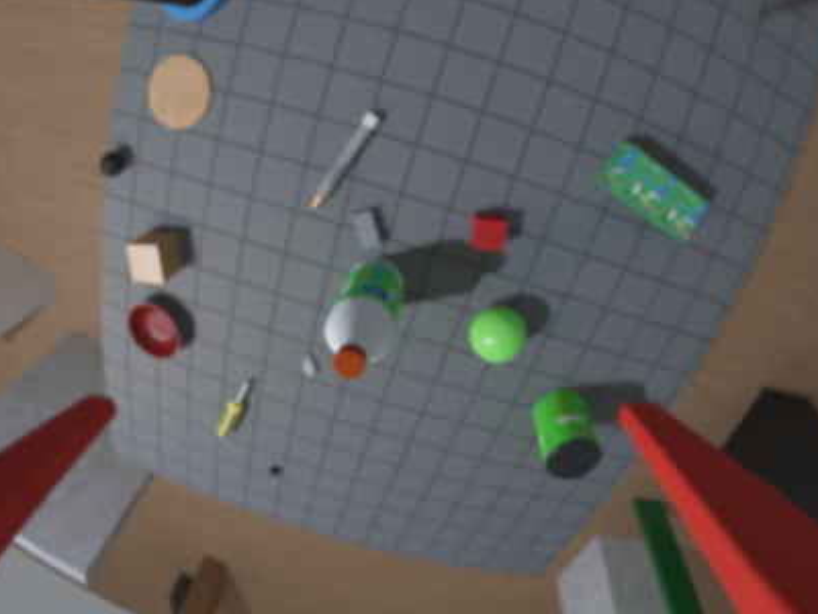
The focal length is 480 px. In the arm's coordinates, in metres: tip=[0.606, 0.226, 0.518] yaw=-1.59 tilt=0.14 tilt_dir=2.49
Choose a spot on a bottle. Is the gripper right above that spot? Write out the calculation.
Bottle: at (365, 316)
Going straight down, the gripper lands at: (432, 136)
Error right in the picture ≈ -0.057 m
Error up in the picture ≈ -0.153 m
Picture right, in the arm's axes = (cos(yaw), sin(yaw)) = (cos(-1.59), sin(-1.59)) = (-0.019, -1.000)
Picture up, in the arm's axes = (-sin(yaw), cos(yaw)) = (1.000, -0.019)
Move = error right · picture right + error up · picture up = -0.057 · (-0.019, -1.000) + (-0.153) · (1.000, -0.019) = (-0.152, 0.060) m
New position = tip + move = (0.606, 0.226) + (-0.152, 0.060) = (0.454, 0.286) m
Distance to move = √((-0.152)² + 0.060²) = 0.163 m
Lined up (within 0.02 m)? 0.163 ≥ 0.02, so no
